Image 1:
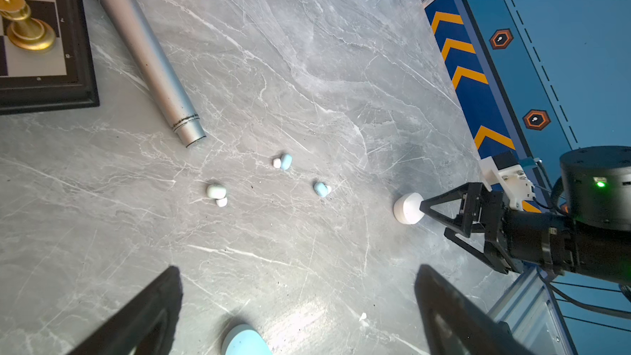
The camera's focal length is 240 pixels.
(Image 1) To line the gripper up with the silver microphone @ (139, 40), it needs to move 16.9 centimetres to the left.
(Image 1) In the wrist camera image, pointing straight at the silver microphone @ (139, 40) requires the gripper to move up.
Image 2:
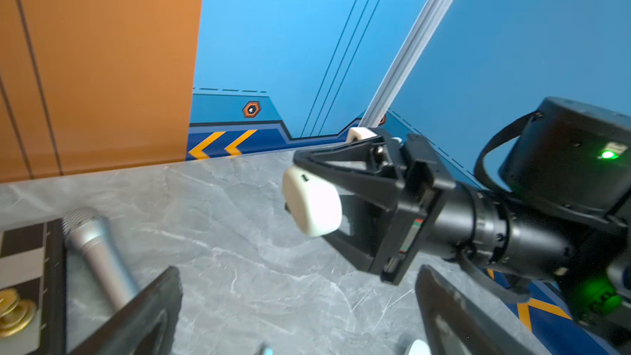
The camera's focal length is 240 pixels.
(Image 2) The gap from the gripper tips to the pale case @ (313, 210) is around 7.5 centimetres.
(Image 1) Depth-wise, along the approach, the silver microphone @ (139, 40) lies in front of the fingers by 21.9 centimetres.
